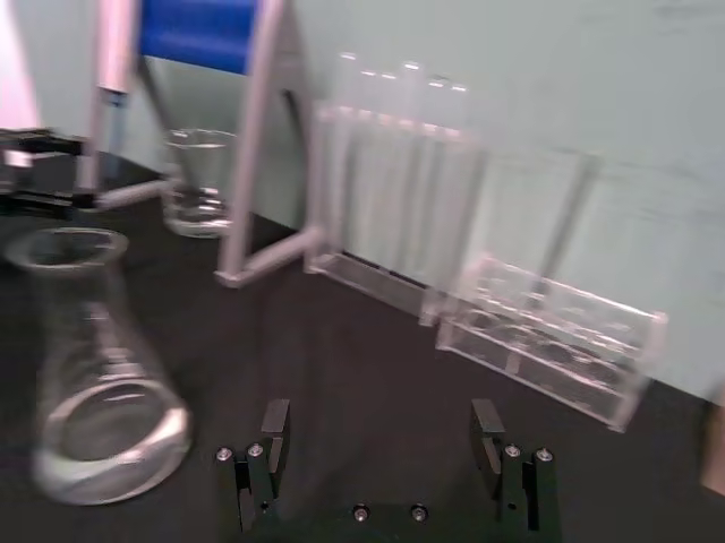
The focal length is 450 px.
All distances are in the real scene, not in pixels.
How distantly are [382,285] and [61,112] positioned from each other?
823mm

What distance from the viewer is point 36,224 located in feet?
1.746

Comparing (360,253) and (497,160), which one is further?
(360,253)

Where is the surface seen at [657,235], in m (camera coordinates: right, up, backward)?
(0.242, 0.029, -0.360)

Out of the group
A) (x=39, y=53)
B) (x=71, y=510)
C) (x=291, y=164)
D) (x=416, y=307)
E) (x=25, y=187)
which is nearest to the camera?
(x=71, y=510)

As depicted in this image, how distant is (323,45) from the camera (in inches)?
18.97

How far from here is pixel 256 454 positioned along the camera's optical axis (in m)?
0.137

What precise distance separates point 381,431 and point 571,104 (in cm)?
30.0

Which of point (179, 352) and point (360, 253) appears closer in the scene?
point (179, 352)

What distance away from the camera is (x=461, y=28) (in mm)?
391

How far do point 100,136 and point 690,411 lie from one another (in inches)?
27.43

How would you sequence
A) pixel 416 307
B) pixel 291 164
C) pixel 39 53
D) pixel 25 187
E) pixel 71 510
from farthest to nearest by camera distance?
pixel 39 53 → pixel 291 164 → pixel 416 307 → pixel 25 187 → pixel 71 510

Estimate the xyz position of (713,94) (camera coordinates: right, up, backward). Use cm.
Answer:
(24.7, 12.4, -30.9)

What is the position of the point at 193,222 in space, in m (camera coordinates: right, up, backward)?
(-0.206, 0.061, -0.551)

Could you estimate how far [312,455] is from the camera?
0.979ft

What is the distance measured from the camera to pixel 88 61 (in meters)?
0.769

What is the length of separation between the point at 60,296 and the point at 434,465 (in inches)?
9.60

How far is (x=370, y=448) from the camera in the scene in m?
0.307

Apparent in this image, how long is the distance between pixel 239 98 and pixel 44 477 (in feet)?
1.582

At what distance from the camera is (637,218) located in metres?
0.364

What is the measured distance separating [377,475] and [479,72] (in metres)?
0.342

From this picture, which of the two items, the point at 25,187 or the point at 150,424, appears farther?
the point at 25,187

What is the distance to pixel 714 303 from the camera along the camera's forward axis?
35.3 centimetres
